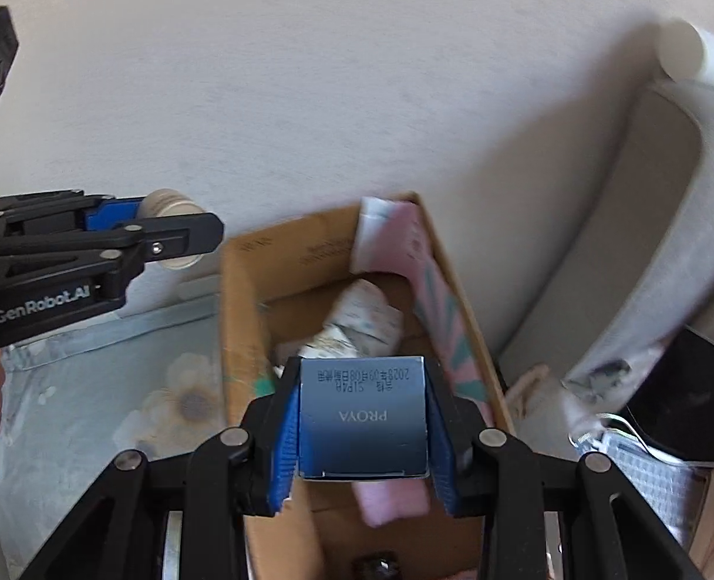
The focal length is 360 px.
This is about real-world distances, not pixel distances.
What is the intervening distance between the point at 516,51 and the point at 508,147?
0.276 ft

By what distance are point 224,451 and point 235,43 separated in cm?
19.7

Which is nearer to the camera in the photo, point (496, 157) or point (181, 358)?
point (496, 157)

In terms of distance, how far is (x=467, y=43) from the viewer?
7.01 inches

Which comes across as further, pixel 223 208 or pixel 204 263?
pixel 204 263

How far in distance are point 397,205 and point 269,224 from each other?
10.2 cm

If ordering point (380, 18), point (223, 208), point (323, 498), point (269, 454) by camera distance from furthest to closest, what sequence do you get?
point (223, 208), point (323, 498), point (380, 18), point (269, 454)

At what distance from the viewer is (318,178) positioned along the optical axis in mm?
252

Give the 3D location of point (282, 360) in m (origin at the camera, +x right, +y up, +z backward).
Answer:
(-0.058, -0.054, -0.270)

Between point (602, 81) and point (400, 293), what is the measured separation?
0.849 feet

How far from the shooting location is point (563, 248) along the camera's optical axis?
0.379 metres

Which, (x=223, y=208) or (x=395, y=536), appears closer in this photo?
(x=395, y=536)

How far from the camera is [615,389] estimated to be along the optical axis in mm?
395

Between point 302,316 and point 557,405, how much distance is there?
1.259ft

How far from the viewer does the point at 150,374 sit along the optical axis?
306 millimetres

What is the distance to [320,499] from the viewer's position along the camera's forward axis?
22.9cm

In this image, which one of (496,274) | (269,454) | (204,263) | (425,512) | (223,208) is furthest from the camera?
(496,274)

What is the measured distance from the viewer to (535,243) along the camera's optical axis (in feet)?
1.192

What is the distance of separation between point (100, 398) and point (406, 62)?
409 mm

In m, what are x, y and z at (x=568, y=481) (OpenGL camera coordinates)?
(0.048, -0.045, -0.063)

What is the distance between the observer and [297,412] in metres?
0.093

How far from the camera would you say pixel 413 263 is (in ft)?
0.967

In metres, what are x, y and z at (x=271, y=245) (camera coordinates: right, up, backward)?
(-0.067, 0.034, -0.273)
